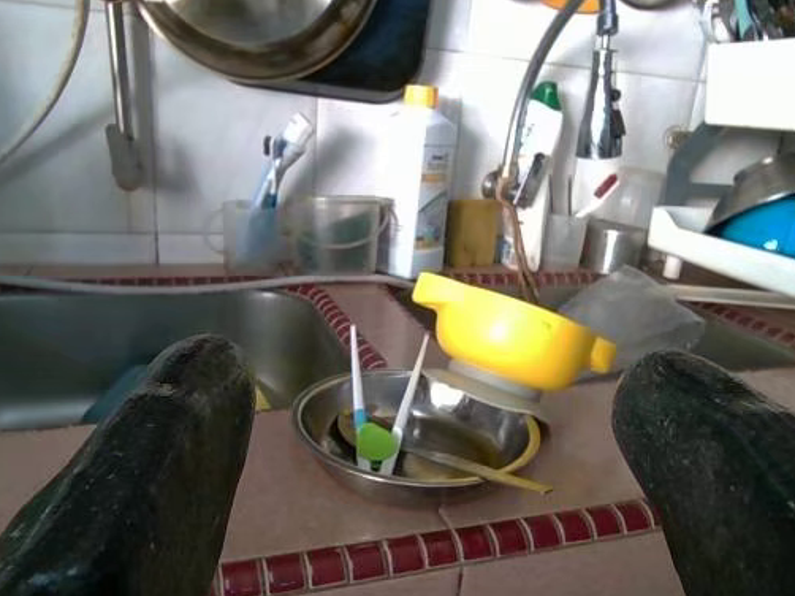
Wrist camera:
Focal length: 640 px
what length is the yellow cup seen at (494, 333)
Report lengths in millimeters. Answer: approximately 117 mm
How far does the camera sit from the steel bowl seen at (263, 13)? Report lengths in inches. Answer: approximately 24.7 in
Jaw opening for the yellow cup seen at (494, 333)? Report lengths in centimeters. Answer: approximately 4.8 cm
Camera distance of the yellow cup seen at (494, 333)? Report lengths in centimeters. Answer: approximately 38.6 cm
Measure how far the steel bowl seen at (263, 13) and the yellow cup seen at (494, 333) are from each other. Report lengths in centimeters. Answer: approximately 43.6 cm
